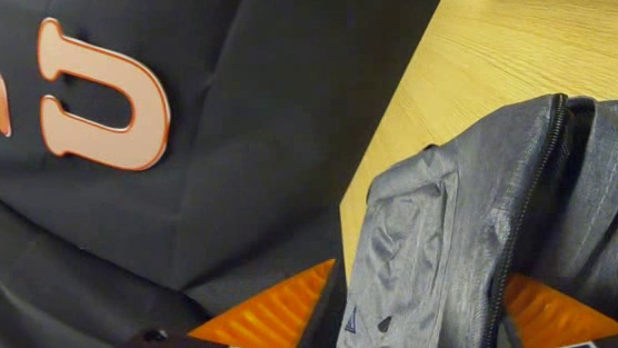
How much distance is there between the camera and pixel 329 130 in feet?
2.222

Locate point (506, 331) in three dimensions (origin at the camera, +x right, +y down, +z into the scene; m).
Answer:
(0.053, 0.057, 0.085)

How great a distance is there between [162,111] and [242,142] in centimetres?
16.9

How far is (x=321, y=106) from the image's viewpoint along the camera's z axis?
642 mm

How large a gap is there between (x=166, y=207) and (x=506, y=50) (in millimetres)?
745

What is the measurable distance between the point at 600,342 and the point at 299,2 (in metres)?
0.591

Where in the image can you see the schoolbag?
[467, 231]

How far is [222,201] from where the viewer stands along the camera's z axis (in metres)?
0.770

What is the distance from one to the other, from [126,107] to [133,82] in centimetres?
6.2

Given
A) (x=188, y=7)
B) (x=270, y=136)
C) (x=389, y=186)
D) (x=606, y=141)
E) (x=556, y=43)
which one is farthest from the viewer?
(x=270, y=136)

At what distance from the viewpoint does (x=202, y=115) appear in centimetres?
63.2

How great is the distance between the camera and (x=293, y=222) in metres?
0.831

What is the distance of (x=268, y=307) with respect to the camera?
11.3 cm

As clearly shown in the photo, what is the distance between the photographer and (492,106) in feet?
1.011

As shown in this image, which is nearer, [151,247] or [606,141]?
[606,141]

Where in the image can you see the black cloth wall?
(267,73)

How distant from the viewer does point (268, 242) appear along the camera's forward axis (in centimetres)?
86.8

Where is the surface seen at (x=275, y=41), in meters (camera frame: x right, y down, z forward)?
(-0.065, -0.244, 0.555)

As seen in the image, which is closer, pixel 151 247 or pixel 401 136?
pixel 401 136
